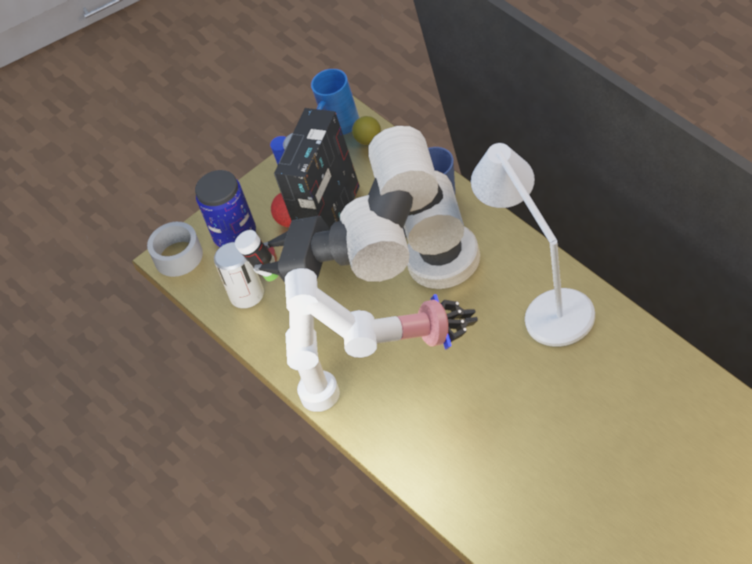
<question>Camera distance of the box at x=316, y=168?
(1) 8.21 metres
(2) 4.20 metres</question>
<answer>(2) 4.20 metres</answer>
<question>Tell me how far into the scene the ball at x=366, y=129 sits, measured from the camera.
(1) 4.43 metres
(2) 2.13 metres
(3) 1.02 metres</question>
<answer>(1) 4.43 metres</answer>
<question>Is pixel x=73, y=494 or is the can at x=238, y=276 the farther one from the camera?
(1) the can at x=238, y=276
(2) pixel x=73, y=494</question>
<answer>(2) pixel x=73, y=494</answer>
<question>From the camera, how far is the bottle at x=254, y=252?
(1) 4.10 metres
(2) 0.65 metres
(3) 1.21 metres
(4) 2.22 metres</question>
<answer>(1) 4.10 metres</answer>
